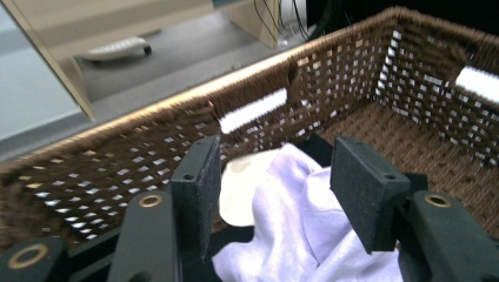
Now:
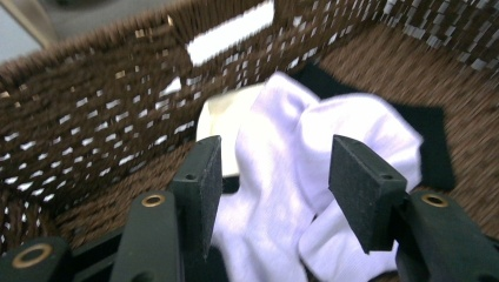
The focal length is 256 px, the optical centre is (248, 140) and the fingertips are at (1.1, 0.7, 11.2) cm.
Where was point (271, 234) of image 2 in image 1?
[282, 277]
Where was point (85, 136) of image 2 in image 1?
[132, 186]
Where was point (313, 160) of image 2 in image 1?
[316, 215]
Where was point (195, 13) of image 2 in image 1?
[230, 98]
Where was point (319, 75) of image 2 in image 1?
[322, 144]
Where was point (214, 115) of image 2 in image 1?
[235, 173]
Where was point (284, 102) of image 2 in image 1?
[293, 166]
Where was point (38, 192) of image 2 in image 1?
[86, 230]
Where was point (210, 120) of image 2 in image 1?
[231, 177]
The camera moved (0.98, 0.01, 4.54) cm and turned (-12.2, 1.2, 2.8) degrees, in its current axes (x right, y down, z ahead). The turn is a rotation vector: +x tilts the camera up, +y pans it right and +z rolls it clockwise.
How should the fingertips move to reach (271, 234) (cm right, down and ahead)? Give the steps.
Same point in image 1: (282, 277)
Lens distortion: small
Without the rotation = (282, 277) rotated by (12.2, -1.2, -2.8) degrees = (279, 211)
Parallax in y = 211 - 234 = -23 px
Pixels from centre = 211 - 140 = 71 px
Depth = (focal length · move down - pixels from centre · move ahead) / parallax = (256 · 0.01 - 71 · 4.54) / (-23) = (2.56 - 322.34) / (-23) = -319.78 / (-23) = 13.9 cm
Right of the camera = (x - centre x) · depth / focal length = (271 - 248) · 13.9 / 256 = 1.2 cm
Down from the camera = (y - centre y) · depth / focal length = (234 - 140) · 13.9 / 256 = 5.1 cm
Offset = (right, down, depth) - fingertips = (1.2, 5.1, 13.9) - (1.1, 0.7, 11.2) = (0.1, 4.4, 2.7) cm
Between the fingers? no
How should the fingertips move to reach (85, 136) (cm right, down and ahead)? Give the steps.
Same point in image 1: (132, 186)
Lens distortion: small
Without the rotation = (132, 186) rotated by (12.2, -1.2, -2.8) degrees = (129, 137)
Parallax in x = 129 - 85 = 44 px
Pixels from centre = 129 - 248 = -119 px
Depth = (focal length · move right - pixels from centre · move ahead) / parallax = (256 · 0.98 - (-119) · 4.54) / 44 = (250.88 - (-540.26)) / 44 = 791.14 / 44 = 18.0 cm
Right of the camera = (x - centre x) · depth / focal length = (85 - 248) · 18.0 / 256 = -11.5 cm
Down from the camera = (y - centre y) · depth / focal length = (136 - 140) · 18.0 / 256 = -0.3 cm
Offset = (right, down, depth) - fingertips = (-11.5, -0.3, 18.0) - (1.1, 0.7, 11.2) = (-12.6, -1.0, 6.8) cm
Between the fingers? no
